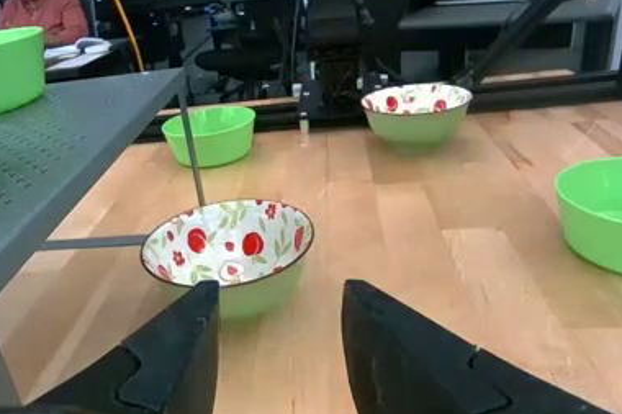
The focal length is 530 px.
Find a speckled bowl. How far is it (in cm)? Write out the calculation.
Pixel: (429, 118)
Edge pixels: (367, 116), (464, 116)
Span in the image = 464 - 367 = 97 px
Actual span: about 10.2 cm
Depth = focal length * actual span / span in the image = 530 * 10.2 / 97 = 55.7 cm
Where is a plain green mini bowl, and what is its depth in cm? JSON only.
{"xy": [18, 43], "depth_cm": 36.7}
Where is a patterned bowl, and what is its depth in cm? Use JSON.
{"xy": [236, 241], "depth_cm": 42.7}
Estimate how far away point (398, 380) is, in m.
0.08
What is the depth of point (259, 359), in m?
0.34
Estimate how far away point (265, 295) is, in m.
0.34
